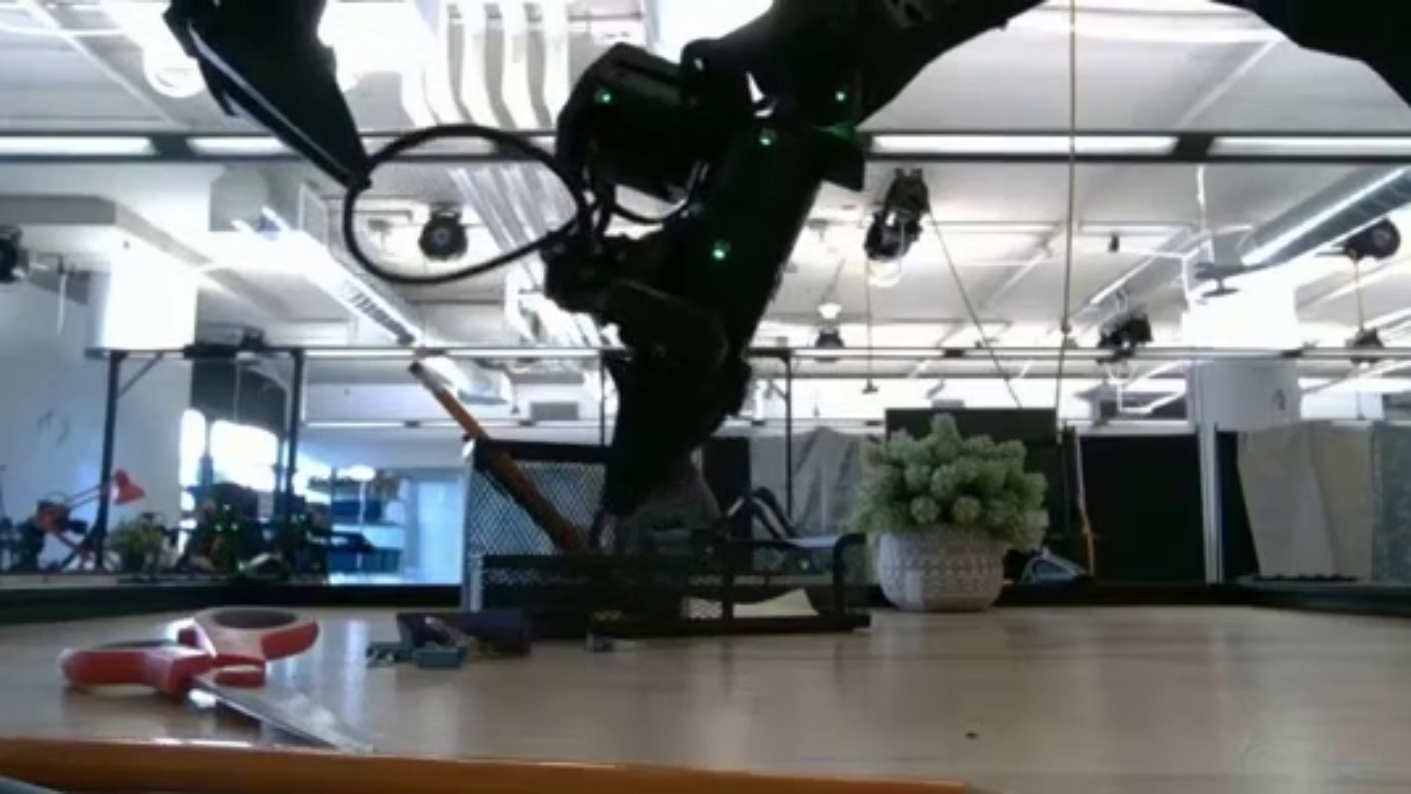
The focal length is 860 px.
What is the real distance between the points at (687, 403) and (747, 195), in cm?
10.5
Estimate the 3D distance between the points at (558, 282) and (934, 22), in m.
0.224
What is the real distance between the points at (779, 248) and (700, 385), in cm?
8.5
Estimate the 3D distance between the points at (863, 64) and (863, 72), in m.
0.007
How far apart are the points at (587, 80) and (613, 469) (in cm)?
19.7
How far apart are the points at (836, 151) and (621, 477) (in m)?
0.191
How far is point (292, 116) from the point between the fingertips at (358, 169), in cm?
3.9
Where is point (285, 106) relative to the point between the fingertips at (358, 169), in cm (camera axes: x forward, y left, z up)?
-3.6, 1.7, 1.5
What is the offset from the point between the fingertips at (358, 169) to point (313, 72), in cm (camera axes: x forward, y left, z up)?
-3.4, 0.6, 3.1
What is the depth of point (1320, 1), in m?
0.416
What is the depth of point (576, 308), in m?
0.470
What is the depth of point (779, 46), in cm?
40.9
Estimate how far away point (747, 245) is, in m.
0.416
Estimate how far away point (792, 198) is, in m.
0.421
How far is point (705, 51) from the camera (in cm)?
41.4
